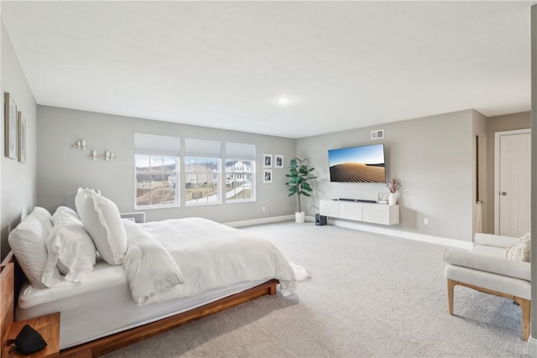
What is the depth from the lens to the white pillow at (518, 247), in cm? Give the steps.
Edges: (527, 232), (527, 262)
True span across the line of sight ≈ 25.2 cm
Apparent span = 262 - 232 = 30 px
Focal length ≈ 270 px
Distance from the camera = focal length * true span / apparent span = 270 * 25.2 / 30 = 226.8 cm
